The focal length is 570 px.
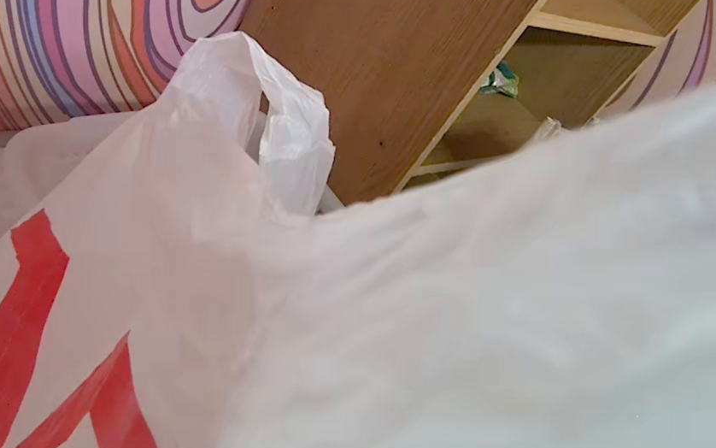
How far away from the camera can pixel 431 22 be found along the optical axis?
46.8 centimetres

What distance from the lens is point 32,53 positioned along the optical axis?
1.583ft

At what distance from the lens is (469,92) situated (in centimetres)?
45.9

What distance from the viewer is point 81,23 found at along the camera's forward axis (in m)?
0.494

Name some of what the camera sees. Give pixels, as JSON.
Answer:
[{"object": "red letters", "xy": [15, 330]}]

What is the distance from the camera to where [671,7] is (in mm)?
647

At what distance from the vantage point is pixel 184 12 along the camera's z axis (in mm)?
565

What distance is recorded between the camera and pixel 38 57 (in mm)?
490
